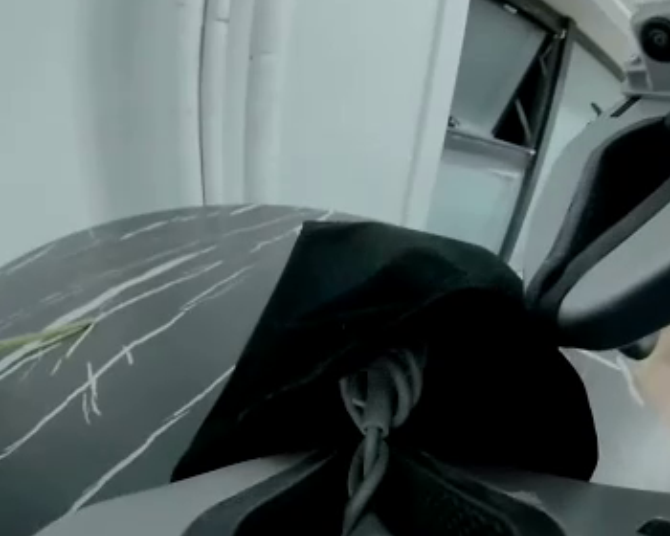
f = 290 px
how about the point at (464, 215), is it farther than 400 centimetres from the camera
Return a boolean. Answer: False
